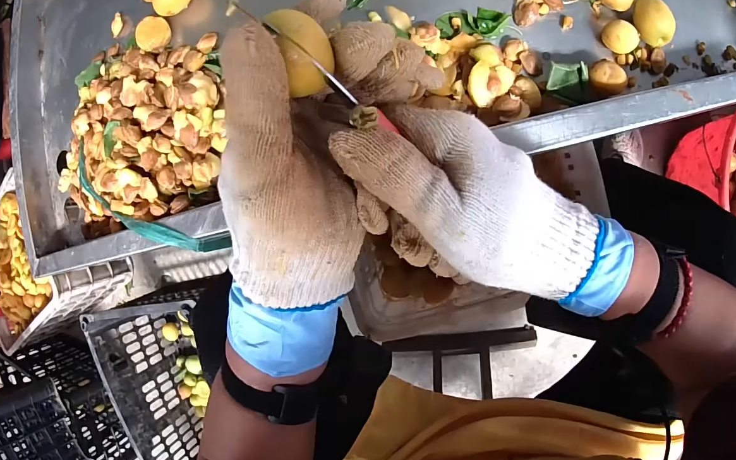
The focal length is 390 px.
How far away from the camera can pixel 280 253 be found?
17.5 cm

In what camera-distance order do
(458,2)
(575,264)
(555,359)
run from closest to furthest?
1. (575,264)
2. (458,2)
3. (555,359)

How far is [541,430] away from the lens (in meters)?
0.30

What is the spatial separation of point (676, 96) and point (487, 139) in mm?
225

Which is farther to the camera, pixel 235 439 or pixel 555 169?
pixel 555 169

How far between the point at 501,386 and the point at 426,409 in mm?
471

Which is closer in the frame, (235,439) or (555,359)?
(235,439)

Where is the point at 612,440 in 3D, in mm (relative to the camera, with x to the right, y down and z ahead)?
(233, 199, 272)

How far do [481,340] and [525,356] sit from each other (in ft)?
0.46

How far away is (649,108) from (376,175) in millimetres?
249

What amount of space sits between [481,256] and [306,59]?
115 millimetres

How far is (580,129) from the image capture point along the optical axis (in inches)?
10.13

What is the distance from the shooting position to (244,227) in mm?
170

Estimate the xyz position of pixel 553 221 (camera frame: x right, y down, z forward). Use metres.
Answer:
(0.089, -0.003, 0.171)

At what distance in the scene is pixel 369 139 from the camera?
0.16 m

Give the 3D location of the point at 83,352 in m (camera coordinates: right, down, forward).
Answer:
(-0.952, 0.441, 1.018)

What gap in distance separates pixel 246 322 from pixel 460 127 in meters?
0.15

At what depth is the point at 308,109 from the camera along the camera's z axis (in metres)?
0.19

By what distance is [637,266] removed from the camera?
168 millimetres

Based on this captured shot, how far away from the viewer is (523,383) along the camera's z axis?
2.528 feet

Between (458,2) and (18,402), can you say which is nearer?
(458,2)

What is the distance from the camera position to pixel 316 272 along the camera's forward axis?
19.0 centimetres

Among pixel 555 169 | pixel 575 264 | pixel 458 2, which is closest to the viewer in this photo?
pixel 575 264
